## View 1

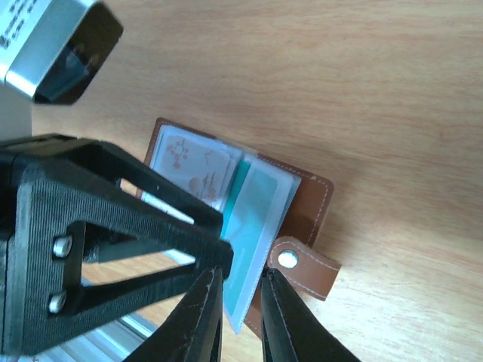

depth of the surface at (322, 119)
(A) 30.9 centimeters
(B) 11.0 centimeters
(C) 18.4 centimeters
(C)
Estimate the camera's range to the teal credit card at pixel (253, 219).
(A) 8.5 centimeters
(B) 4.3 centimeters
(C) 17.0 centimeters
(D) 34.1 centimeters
(C)
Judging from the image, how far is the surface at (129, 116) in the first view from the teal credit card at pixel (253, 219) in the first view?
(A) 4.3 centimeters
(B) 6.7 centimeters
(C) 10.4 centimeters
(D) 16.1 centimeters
(D)
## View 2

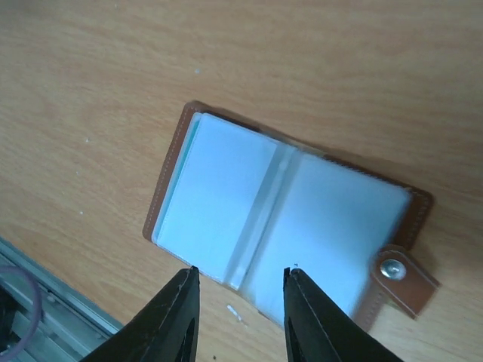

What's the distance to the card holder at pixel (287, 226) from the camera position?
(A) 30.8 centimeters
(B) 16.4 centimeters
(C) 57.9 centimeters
(B)
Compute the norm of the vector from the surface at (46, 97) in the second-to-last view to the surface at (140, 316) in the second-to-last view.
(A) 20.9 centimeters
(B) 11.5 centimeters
(A)
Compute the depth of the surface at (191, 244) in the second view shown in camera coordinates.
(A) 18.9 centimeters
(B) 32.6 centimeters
(A)
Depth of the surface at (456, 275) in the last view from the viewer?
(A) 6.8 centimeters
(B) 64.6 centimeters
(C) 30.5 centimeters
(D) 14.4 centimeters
(D)
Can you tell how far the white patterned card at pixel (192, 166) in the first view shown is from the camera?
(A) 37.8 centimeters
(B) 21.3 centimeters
(B)
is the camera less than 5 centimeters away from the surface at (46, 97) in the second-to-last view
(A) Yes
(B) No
(B)
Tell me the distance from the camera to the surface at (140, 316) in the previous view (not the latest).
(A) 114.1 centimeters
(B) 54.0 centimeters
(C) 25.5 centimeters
(C)
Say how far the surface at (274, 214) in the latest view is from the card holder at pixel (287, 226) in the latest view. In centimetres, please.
1.1 centimeters.
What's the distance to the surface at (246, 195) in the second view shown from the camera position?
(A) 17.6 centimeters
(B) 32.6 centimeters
(A)
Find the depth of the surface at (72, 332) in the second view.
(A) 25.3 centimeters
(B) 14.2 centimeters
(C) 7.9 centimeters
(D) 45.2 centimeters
(A)
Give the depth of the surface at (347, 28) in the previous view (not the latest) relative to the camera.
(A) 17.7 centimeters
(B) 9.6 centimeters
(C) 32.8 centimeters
(A)
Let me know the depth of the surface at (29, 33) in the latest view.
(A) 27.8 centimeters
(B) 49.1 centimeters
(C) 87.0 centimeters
(A)
